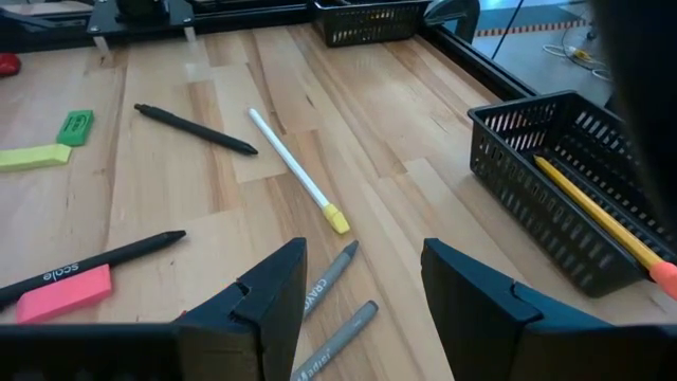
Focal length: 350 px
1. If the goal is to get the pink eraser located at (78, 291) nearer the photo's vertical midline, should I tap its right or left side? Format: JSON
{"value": "left"}
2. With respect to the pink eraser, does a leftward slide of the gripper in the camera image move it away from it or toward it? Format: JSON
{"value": "toward it"}
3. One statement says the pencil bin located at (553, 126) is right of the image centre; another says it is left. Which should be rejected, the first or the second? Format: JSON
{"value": "the second"}
